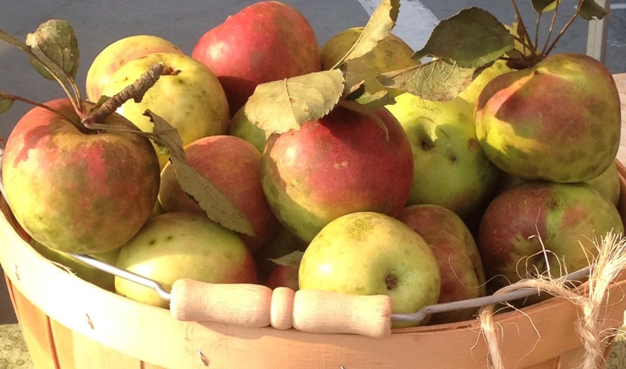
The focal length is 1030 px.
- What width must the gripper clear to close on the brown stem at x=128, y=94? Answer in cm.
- 0.9 cm
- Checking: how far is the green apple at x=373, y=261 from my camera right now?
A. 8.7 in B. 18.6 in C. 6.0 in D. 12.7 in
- B
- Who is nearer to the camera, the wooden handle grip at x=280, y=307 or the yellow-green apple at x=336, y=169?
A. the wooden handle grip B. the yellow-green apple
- A
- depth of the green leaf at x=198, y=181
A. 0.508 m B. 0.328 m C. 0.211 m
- A
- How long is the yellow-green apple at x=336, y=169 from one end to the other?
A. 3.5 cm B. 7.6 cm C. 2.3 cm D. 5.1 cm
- B
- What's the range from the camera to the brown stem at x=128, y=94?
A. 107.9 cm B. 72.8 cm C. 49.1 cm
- C
